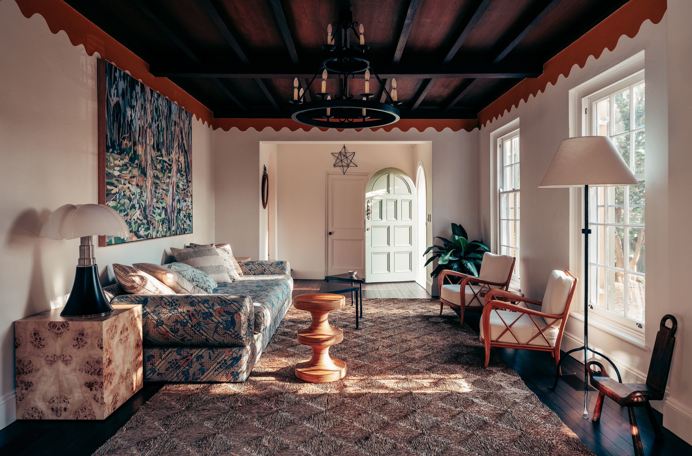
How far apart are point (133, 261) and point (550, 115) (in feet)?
13.8

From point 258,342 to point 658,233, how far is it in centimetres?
302

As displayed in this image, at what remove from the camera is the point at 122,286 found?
127 inches

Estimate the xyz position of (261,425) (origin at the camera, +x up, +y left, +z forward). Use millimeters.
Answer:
(-1176, 504, 2541)

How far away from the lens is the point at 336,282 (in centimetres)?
687

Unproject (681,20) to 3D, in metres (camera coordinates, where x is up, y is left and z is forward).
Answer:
(1.15, -1.87, 2.36)

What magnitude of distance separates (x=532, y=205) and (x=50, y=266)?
14.4 feet

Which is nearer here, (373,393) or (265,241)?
(373,393)

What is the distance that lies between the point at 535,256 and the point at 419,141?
2747mm

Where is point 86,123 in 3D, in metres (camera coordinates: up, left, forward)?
(0.79, 1.98, 3.21)

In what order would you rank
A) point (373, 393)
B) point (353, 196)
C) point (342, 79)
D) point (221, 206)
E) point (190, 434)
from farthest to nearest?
point (353, 196), point (221, 206), point (342, 79), point (373, 393), point (190, 434)

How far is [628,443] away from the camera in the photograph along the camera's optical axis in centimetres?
235

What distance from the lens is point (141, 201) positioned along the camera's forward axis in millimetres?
3968

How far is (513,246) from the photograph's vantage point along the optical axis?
213 inches

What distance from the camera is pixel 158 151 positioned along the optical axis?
14.1ft

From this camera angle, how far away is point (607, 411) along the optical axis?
277 cm

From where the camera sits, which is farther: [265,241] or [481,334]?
[265,241]

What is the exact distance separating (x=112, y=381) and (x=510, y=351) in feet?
10.8

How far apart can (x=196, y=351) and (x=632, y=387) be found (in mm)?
2790

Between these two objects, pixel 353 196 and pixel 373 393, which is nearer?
pixel 373 393

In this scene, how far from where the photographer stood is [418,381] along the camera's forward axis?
3240mm

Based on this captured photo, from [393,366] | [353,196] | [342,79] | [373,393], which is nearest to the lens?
[373,393]

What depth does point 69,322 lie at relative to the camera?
8.26 feet
